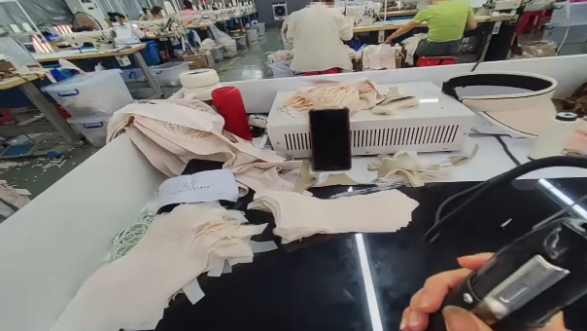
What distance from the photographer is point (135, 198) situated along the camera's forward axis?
0.538 metres

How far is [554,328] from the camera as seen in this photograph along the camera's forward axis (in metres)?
0.158

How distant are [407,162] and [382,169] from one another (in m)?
0.049

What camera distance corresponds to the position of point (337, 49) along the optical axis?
8.545 ft

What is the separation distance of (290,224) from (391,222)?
14.8 cm

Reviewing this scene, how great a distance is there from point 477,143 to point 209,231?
0.558 m

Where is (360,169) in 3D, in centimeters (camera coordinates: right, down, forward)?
(13.3, 1.0, 59.4)

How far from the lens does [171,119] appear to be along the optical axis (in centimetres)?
55.9

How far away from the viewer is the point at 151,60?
338.0cm

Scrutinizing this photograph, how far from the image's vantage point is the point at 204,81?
2.463 feet

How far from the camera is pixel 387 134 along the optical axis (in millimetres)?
603

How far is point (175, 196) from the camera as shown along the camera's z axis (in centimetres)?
50.2

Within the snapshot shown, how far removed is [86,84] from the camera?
2181mm

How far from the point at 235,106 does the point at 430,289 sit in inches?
24.34

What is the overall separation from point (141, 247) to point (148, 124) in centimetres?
27.9

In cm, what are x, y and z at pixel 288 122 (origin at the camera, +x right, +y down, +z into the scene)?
(-0.9, -11.1, 61.0)

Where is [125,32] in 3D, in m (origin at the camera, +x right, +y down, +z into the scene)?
(-1.624, -1.686, 3.040)
